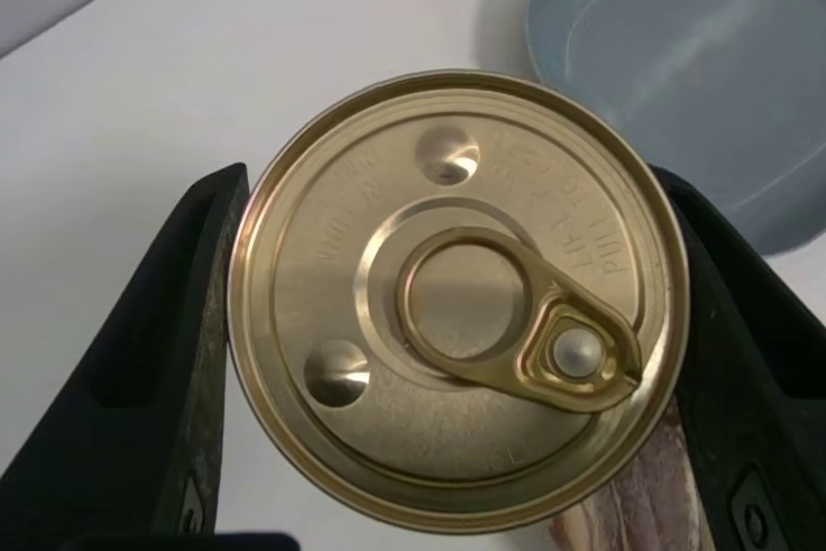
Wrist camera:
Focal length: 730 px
- Hey, how wide's the gold can lid?
A: 6.3 centimeters B: 9.9 centimeters C: 15.7 centimeters
- A
- For this image, determine the depth of the gold can lid.
A: 4.4 centimeters B: 10.0 centimeters C: 6.6 centimeters D: 15.0 centimeters
- B
